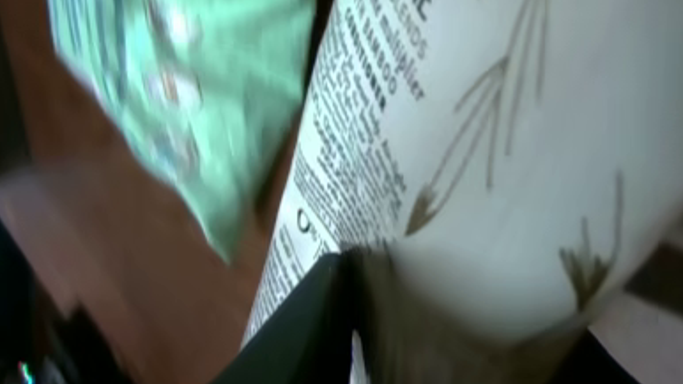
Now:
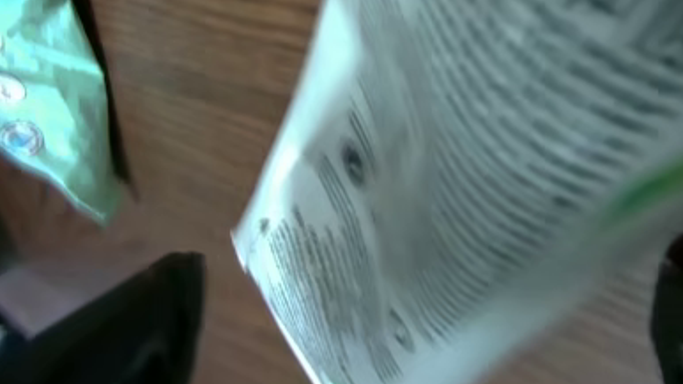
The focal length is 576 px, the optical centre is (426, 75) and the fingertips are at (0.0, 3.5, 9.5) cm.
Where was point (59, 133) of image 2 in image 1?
[221, 160]
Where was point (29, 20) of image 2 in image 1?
[253, 19]
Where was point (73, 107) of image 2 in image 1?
[251, 130]
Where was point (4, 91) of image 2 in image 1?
[172, 90]
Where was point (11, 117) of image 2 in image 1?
[168, 127]
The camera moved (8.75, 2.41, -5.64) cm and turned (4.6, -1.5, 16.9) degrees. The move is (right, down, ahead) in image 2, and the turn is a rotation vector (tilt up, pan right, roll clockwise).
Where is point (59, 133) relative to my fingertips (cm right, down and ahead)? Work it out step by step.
Same point in image 1: (221, 160)
Lens distortion: small
Without the rotation = (221, 160) rotated by (-4.6, 1.5, -16.9) degrees = (274, 261)
Disparity in x = 274 − 59 = 215 px
Pixels from centre = 274 − 426 = -152 px
Depth = (focal length × move right − pixels from centre × move ahead) / disparity = (576 × 8.75 − (-152) × (-5.64)) / 215 = (5040 − 857.28) / 215 = 4182.72 / 215 = 19.5 cm
Right of the camera = (x − centre x) × depth / focal length = (59 − 426) × 19.5 / 576 = -12.4 cm
Down from the camera = (y − centre y) × depth / focal length = (133 − 75) × 19.5 / 576 = 2.0 cm
Offset = (right, down, depth) − fingertips = (-12.4, 2.0, 19.5) − (0.0, 3.5, 9.5) = (-12.4, -1.5, 10.0) cm
Would closing now pinch that exact spot? no
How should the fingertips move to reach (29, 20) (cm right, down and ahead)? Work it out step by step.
Same point in image 1: (253, 19)
Lens distortion: small
Without the rotation = (253, 19) rotated by (-4.6, 1.5, -16.9) degrees = (267, 115)
Disparity in x = 267 − 29 = 238 px
Pixels from centre = 267 − 426 = -159 px
Depth = (focal length × move right − pixels from centre × move ahead) / disparity = (576 × 8.75 − (-159) × (-5.64)) / 238 = (5040 − 896.76) / 238 = 4143.24 / 238 = 17.4 cm
Right of the camera ≈ -12.2 cm
Down from the camera ≈ -1.7 cm
Offset = (right, down, depth) − fingertips = (-12.2, -1.7, 17.4) − (0.0, 3.5, 9.5) = (-12.2, -5.2, 7.9) cm
Would closing now pinch that exact spot? no
